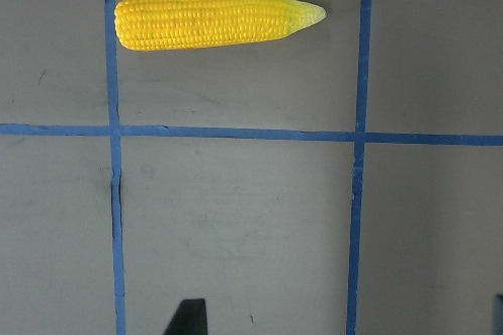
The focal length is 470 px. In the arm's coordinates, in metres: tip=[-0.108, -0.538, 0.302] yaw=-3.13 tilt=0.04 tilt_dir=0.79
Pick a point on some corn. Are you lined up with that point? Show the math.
Corn: at (203, 18)
Where the gripper would land: (331, 156)
Offset right in the image ≈ -0.109 m
Offset up in the image ≈ 0.128 m
Image right, in the arm's axes = (cos(yaw), sin(yaw)) = (cos(-3.13), sin(-3.13)) = (-1.000, -0.012)
Image up, in the arm's axes = (-sin(yaw), cos(yaw)) = (0.012, -1.000)
Move = offset right × image right + offset up × image up = -0.109 × (-1.000, -0.012) + 0.128 × (0.012, -1.000) = (0.111, -0.127) m
New position = tip + move = (-0.108, -0.538) + (0.111, -0.127) = (0.003, -0.665) m
Length of the move = √(0.111² + (-0.127)²) = 0.169 m
Lined up (within 0.02 m)? 0.169 ≥ 0.02, so no
